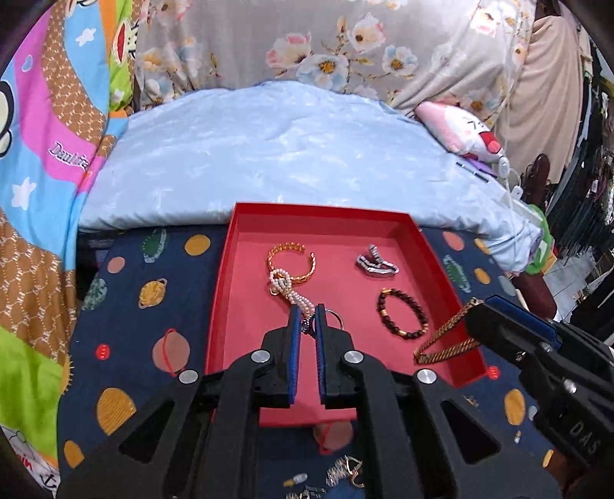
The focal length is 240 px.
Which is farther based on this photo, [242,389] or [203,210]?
[203,210]

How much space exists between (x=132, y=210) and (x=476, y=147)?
1.084 meters

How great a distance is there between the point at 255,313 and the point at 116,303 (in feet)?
0.568

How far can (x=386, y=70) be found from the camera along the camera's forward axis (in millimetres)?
770

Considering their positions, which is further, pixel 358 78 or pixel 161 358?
pixel 358 78

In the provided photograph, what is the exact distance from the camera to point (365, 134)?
2.051 feet

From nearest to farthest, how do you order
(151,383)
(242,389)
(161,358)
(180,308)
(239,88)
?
1. (242,389)
2. (151,383)
3. (161,358)
4. (180,308)
5. (239,88)

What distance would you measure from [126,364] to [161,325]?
5.9cm

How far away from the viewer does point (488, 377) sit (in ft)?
0.623

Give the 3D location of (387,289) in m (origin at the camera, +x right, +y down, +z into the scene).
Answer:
(0.096, 0.047, 0.267)

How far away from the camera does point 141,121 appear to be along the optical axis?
51.1 centimetres

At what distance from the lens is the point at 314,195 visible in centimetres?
33.7

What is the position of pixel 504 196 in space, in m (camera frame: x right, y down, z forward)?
(0.620, -0.166, 0.536)

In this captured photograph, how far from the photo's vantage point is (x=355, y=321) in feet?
0.782

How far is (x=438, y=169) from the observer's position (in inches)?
21.40

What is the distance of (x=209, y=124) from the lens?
0.514m

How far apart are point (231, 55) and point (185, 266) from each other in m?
0.909

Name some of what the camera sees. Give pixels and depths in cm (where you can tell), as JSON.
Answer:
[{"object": "red tray", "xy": [246, 245], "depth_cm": 29.3}, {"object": "pearl keychain", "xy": [286, 288], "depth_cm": 23.9}, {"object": "gold bangle", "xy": [292, 262]}]
